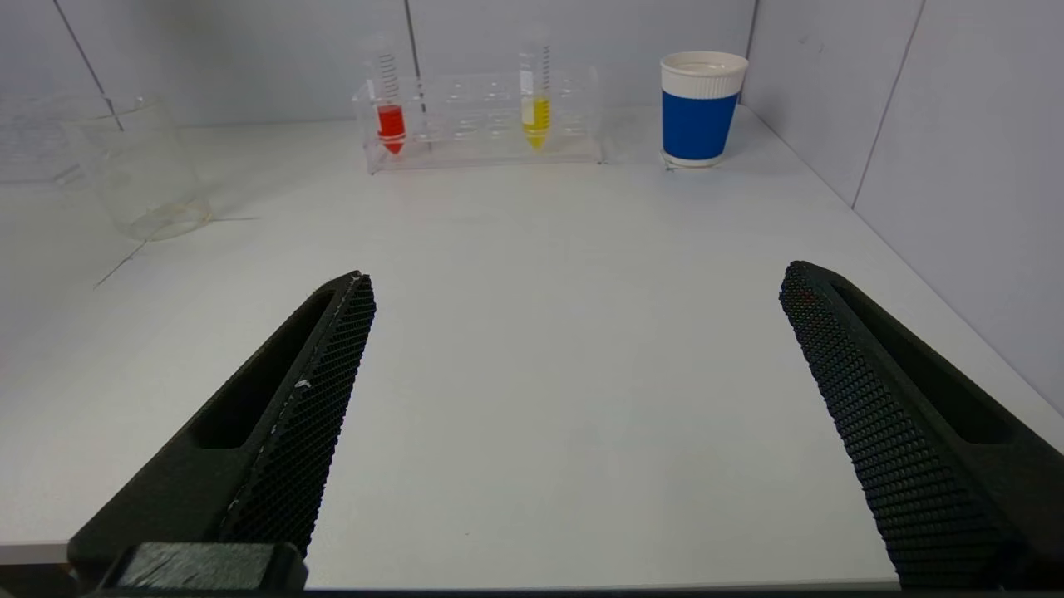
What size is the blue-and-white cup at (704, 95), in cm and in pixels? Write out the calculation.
Actual span ≈ 11.0 cm
Opposite edges: (704, 51), (704, 166)
Span in pixels = 166 - 51 = 115 px
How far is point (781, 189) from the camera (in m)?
0.481
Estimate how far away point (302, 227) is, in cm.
46.1
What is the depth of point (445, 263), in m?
0.408
